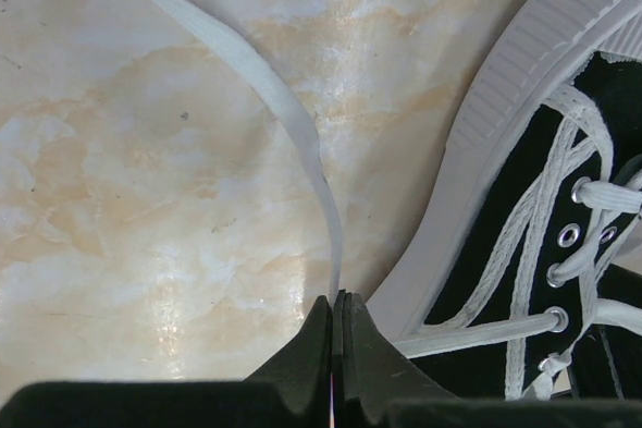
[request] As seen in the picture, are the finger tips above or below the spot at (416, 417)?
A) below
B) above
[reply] B) above
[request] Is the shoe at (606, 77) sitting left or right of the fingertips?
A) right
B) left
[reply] A) right
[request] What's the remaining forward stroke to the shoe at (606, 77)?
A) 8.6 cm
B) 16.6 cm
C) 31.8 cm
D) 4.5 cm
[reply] D) 4.5 cm
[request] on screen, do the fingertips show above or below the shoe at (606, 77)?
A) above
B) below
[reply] B) below
